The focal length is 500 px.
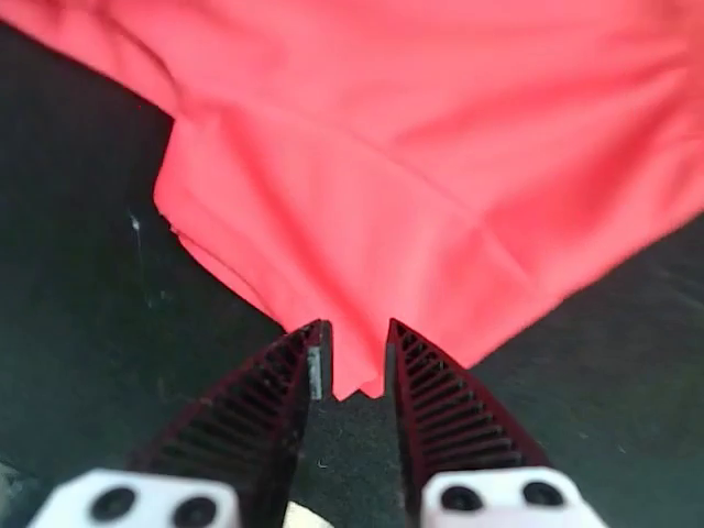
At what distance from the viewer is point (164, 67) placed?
0.166 meters

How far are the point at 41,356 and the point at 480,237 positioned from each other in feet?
0.634

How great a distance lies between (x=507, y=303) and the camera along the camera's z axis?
0.194 meters

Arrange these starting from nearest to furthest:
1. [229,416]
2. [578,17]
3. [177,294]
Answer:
1. [229,416]
2. [578,17]
3. [177,294]

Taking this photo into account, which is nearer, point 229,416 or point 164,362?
point 229,416

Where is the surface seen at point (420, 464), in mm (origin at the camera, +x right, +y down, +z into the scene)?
(12, 34, 83)

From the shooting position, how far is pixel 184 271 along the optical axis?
199 millimetres

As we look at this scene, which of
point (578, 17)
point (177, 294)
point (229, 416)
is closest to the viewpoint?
point (229, 416)

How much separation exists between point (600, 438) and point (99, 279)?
22.8 centimetres

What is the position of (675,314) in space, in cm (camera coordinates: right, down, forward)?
(13.0, 2.3, 19.8)

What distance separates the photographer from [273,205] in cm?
18.5

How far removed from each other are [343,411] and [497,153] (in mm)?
130

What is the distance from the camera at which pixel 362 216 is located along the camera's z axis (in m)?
0.187

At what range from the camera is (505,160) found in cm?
17.5

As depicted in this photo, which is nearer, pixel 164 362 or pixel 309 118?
pixel 309 118

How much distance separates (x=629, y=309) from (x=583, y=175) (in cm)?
6.1

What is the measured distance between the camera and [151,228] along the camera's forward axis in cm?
19.2

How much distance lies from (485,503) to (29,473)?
0.870ft

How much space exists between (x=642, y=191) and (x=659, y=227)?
0.017 meters

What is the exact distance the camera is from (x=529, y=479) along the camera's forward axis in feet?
0.253

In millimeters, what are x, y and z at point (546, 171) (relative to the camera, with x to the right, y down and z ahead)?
(70, -30, 177)

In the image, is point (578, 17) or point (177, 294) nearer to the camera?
point (578, 17)

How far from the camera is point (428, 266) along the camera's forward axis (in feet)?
0.631
